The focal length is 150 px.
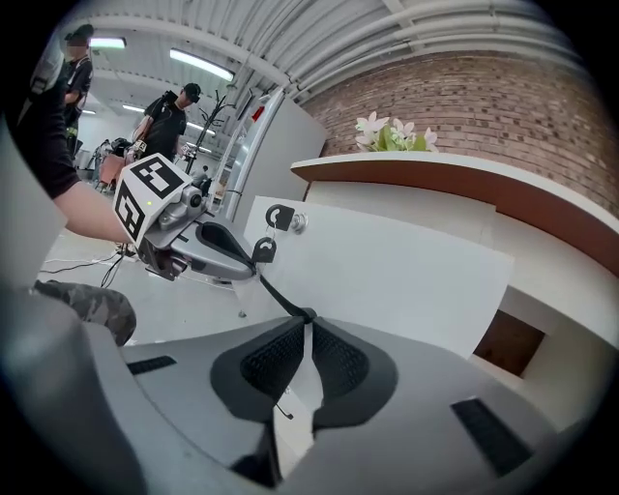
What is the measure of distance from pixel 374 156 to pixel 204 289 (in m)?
1.15

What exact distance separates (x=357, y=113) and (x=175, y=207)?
158.2 centimetres

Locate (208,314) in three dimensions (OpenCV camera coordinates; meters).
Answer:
(-0.561, 0.391, 0.689)

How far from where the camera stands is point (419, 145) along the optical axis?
0.22 metres

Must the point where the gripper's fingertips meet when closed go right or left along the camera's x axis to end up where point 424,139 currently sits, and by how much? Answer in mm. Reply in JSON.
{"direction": "right", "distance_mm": 231}

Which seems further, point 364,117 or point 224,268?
point 364,117

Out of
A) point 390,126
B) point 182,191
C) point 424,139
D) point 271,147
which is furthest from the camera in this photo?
point 271,147

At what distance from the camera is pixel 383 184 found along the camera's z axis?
0.21 m

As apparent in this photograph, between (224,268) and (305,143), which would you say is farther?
(305,143)

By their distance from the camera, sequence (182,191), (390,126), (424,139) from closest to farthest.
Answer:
(182,191), (424,139), (390,126)

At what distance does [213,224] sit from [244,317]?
0.81 meters

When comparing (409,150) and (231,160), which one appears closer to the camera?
(409,150)

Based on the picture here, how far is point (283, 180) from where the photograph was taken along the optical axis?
1079 millimetres

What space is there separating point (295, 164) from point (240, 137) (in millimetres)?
2347

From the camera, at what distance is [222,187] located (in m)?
1.95

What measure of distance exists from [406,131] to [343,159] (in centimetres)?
24.4

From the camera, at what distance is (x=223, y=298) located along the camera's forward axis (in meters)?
0.88

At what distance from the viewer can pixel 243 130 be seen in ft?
5.76

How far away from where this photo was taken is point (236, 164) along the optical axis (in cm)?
105.4

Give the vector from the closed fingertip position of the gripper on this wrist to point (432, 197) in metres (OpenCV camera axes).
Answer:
(0.170, -0.116, 0.045)

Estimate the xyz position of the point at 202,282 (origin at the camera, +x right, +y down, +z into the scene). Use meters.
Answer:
(-0.775, 0.274, 0.927)

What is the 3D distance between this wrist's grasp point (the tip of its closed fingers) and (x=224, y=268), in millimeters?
108

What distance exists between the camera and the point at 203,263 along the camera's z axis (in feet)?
0.48

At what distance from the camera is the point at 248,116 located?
166.9 cm

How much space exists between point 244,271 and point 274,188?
101.3cm

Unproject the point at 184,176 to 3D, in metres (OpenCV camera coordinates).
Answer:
(-0.170, -0.095, 0.154)

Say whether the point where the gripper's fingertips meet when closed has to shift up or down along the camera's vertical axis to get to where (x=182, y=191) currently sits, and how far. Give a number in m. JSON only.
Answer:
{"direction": "up", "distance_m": 0.121}
